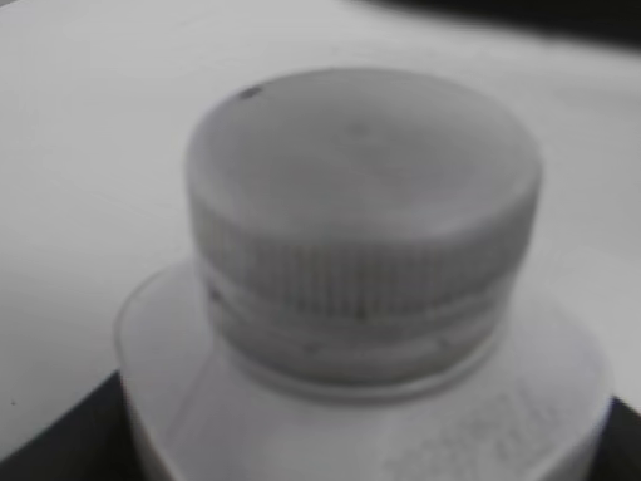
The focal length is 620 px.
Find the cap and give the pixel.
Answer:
(363,199)

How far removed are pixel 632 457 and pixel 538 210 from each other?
17.4 centimetres

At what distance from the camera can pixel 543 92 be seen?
0.319 meters

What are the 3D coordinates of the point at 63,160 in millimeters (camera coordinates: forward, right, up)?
(270, -112, 35)

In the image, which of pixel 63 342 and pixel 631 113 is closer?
pixel 63 342

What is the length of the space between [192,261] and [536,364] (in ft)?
0.460

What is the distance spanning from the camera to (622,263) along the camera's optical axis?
0.219 meters

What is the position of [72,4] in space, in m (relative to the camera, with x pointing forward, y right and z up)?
(0.419, -0.170, 0.161)

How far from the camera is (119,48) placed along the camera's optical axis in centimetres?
36.3

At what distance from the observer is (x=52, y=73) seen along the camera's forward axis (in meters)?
0.337

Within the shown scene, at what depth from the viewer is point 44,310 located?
0.202 metres

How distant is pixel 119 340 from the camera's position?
191 millimetres

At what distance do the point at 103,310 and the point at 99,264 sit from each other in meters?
0.023

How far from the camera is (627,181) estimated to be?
0.258 m

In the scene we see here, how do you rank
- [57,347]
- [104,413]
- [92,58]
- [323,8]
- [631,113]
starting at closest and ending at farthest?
[104,413] → [57,347] → [631,113] → [92,58] → [323,8]

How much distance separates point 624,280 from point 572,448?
138 mm

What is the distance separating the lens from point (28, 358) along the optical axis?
18.8cm

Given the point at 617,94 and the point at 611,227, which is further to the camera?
the point at 617,94
